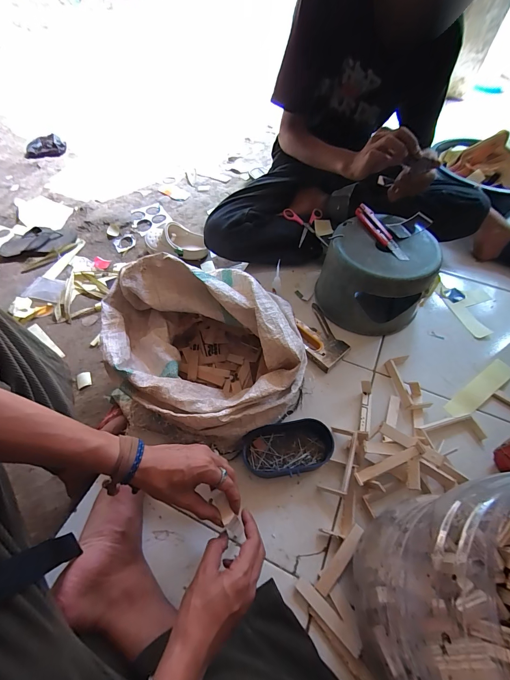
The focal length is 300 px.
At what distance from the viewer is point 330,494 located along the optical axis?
511 mm

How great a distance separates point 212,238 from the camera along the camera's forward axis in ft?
2.541

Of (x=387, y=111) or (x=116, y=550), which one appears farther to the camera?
(x=387, y=111)

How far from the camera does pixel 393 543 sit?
1.146 ft

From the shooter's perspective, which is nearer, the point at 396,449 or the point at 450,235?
the point at 396,449

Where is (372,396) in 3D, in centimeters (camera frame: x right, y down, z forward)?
(24.0, 11.5, 61.1)

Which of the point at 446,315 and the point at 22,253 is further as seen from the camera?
the point at 22,253

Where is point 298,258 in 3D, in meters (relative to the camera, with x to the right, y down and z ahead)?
(0.118, -0.220, 0.814)

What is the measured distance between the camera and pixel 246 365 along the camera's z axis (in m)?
0.624

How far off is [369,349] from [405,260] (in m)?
0.201

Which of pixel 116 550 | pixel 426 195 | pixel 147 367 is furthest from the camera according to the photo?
pixel 426 195

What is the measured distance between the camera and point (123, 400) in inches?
24.89

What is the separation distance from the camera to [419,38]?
0.587m

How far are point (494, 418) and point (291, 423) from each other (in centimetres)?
39.6

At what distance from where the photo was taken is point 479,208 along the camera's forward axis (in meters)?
0.703

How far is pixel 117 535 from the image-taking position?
0.429 metres

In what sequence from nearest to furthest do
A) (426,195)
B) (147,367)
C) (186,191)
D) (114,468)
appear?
(114,468)
(147,367)
(426,195)
(186,191)

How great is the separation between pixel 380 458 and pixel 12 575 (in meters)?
0.501

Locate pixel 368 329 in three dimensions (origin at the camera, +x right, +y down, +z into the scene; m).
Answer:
(0.258, -0.024, 0.683)

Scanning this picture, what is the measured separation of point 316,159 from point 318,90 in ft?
0.618

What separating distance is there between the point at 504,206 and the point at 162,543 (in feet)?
3.789

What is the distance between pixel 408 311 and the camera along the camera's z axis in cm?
64.0

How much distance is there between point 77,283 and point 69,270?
0.090 meters
